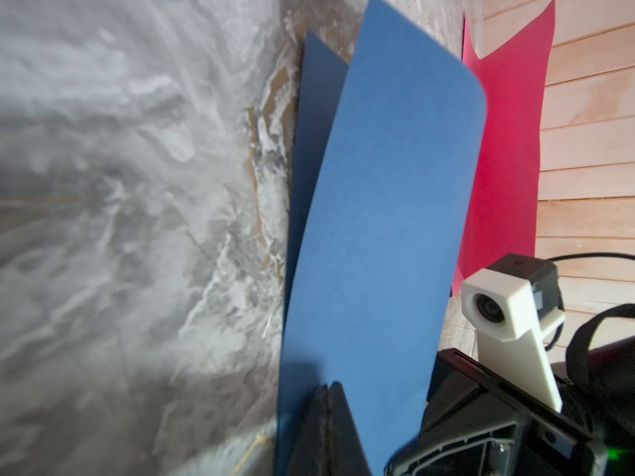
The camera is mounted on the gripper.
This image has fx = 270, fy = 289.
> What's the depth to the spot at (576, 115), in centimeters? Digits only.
42.0
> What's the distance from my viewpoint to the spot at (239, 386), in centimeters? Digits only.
6.9
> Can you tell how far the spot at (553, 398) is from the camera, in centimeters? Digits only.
14.8
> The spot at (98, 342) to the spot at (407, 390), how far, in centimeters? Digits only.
11.1
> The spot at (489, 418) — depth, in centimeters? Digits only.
14.7
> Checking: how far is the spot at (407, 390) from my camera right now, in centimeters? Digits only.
11.4
